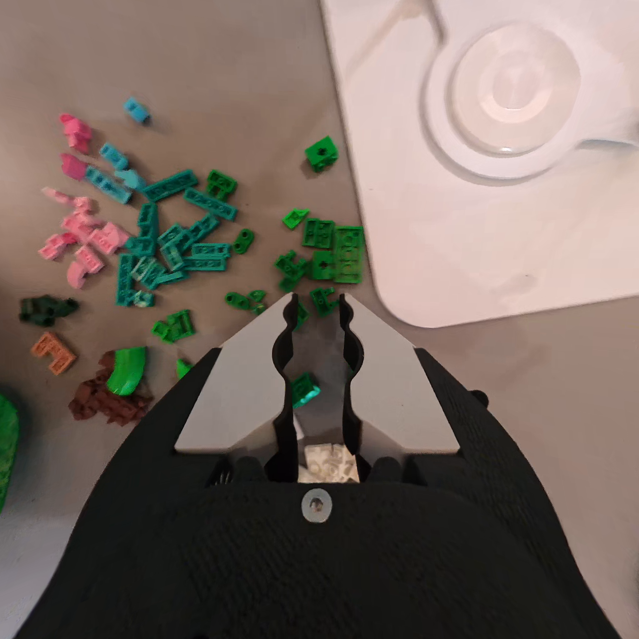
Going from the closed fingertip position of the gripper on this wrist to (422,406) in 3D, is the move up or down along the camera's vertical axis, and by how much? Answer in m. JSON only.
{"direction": "down", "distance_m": 0.037}

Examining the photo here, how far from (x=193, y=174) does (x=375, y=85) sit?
0.115 metres

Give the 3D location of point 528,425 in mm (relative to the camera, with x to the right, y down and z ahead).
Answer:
(118, 60, 152)

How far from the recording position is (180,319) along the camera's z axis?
6.49 inches

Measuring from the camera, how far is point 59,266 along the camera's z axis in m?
0.172

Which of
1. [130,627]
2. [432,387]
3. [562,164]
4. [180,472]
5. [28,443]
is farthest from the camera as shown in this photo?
[28,443]

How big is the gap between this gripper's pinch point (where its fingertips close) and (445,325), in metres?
0.073

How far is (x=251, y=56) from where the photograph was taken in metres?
0.157

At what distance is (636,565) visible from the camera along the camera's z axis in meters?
0.149

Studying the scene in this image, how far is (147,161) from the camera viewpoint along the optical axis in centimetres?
16.4

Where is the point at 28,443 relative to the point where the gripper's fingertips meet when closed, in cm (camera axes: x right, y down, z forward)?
(-19.3, 9.6, 2.5)

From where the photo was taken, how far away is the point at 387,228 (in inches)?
5.98

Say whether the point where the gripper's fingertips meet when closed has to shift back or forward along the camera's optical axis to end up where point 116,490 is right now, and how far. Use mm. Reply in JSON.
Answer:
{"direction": "back", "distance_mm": 97}

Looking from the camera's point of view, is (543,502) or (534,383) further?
(534,383)

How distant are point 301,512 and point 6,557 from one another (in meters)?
0.279

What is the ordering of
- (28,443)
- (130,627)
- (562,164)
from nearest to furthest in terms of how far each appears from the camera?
(130,627)
(562,164)
(28,443)

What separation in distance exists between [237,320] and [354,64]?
159mm

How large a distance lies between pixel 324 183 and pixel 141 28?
14.5 cm

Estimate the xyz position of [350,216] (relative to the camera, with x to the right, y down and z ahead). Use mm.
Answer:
(18, -60, 156)

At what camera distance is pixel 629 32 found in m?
0.134

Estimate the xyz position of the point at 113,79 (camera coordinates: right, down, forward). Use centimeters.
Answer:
(-12.5, -14.7, 16.3)

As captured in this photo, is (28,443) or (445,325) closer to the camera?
(445,325)

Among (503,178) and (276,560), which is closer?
(276,560)

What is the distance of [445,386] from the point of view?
3.14 inches

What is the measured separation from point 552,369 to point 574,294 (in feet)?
0.139

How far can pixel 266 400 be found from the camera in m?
0.076

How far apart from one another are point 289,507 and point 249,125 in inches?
7.42
